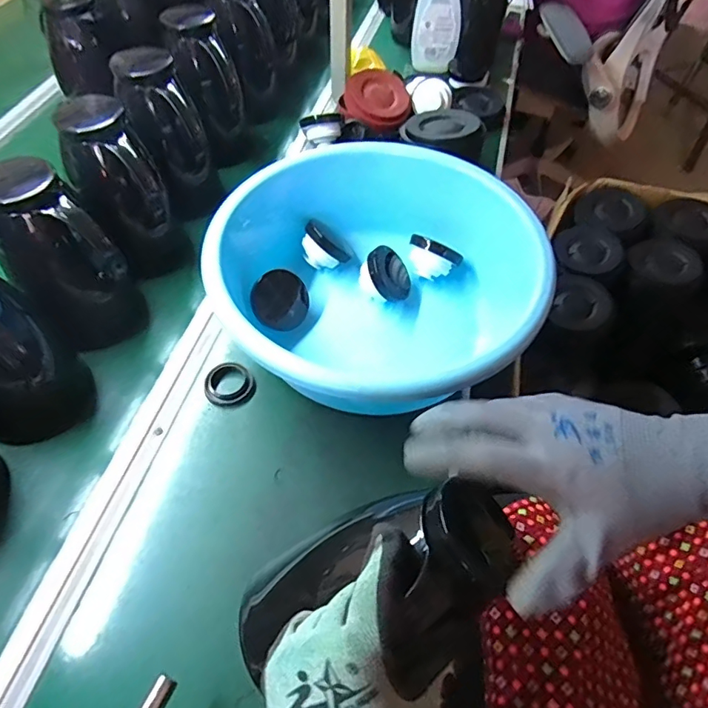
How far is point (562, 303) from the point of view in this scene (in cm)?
78.4

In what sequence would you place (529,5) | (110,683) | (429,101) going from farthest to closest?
(529,5)
(429,101)
(110,683)

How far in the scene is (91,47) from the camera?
2.601 ft

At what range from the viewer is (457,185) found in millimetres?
630

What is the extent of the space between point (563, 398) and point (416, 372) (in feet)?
0.985

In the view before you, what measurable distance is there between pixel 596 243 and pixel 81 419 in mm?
832

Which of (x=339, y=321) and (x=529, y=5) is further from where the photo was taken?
(x=529, y=5)

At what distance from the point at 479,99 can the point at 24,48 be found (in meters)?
0.890

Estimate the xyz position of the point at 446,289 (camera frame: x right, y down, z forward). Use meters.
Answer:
(0.129, -0.090, 0.702)

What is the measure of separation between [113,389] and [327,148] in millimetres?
410

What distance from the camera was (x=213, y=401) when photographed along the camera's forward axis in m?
0.596

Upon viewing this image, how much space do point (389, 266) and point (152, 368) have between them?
348 millimetres

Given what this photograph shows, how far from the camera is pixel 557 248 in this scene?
0.850 m

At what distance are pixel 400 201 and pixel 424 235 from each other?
5.6cm

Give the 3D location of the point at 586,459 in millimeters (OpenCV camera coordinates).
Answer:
(135, 61, 292)

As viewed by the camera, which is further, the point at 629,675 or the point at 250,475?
the point at 250,475

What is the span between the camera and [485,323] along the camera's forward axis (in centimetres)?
66.3

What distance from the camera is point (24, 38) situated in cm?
96.5

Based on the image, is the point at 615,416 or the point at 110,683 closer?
the point at 615,416

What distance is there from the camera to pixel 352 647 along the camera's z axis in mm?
251

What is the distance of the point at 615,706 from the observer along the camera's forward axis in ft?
1.197

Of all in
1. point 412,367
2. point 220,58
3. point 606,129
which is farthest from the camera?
point 606,129

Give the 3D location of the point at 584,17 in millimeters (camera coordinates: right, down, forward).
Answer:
(630, -920, 1374)
